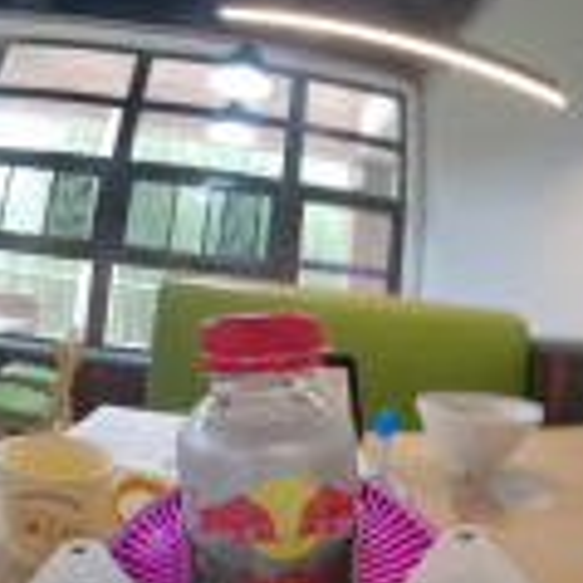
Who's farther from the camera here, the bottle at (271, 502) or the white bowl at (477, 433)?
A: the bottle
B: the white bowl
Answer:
B: the white bowl
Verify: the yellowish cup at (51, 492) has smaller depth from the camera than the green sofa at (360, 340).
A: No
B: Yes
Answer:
B: Yes
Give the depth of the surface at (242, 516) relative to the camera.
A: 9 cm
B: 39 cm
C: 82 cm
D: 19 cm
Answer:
A: 9 cm
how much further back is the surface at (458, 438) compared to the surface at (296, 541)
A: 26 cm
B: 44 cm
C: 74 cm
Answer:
B: 44 cm
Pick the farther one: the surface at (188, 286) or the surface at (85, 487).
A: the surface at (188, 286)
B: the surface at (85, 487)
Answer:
A: the surface at (188, 286)
